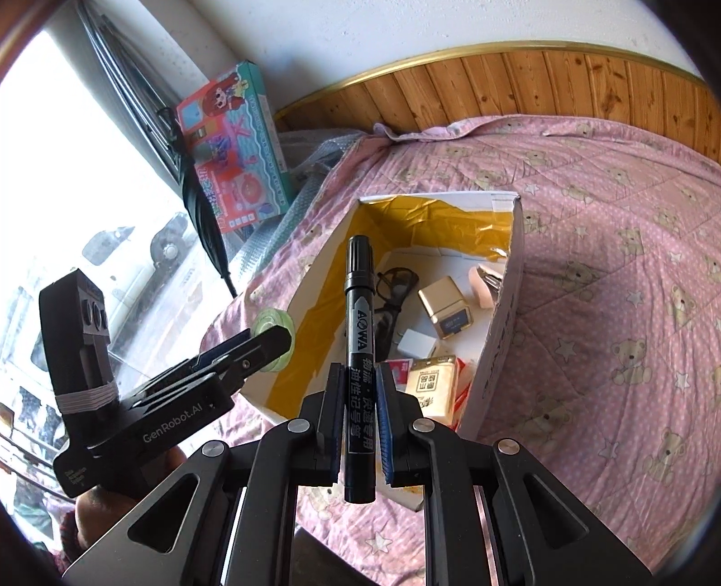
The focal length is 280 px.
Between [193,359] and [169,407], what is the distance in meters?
0.103

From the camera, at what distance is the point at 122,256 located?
10.108ft

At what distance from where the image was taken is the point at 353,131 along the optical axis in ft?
2.283

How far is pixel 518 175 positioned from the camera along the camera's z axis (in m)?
0.416

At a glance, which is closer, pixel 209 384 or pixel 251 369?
pixel 209 384

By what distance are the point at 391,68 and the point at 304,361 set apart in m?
0.668

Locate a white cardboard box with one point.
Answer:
(505, 334)

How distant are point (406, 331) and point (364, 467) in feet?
0.829

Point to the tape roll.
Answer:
[287, 358]

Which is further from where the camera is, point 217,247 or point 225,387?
point 217,247

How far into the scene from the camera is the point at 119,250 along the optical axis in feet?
9.935

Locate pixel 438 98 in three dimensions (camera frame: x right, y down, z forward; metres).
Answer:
(0.187, -0.465, 0.529)

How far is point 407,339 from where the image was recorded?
0.331 metres

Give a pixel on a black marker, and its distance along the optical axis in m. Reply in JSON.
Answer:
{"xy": [359, 324], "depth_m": 0.129}

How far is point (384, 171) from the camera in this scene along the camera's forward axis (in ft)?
1.981

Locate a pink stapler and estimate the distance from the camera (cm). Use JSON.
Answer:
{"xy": [484, 281], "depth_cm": 32.4}

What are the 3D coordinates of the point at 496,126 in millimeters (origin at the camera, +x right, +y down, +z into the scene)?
(311, -381, 498)

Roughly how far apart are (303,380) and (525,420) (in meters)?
0.272

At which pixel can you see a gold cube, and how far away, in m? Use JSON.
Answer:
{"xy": [446, 313], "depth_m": 0.298}

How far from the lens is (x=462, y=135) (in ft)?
1.775

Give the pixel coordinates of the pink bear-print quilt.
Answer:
(609, 279)

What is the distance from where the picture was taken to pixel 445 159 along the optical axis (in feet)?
1.728

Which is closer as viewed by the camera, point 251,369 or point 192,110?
point 251,369
